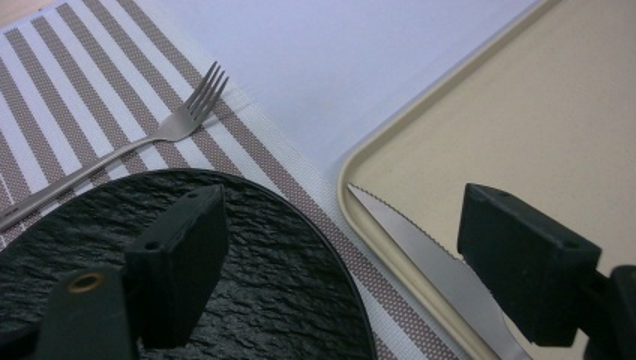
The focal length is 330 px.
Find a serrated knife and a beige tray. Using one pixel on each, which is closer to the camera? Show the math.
Serrated knife: at (452, 275), depth ≈ 17.5 cm
Beige tray: at (522, 128), depth ≈ 20.8 cm
Depths: 17.5 < 20.8
Closer: serrated knife
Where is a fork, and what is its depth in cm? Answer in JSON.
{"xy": [186, 117], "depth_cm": 22.9}
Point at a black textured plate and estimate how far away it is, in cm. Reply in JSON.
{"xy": [285, 312], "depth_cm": 15.7}
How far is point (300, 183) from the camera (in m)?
0.204
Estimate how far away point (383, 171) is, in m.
0.203
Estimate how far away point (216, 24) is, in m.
0.267
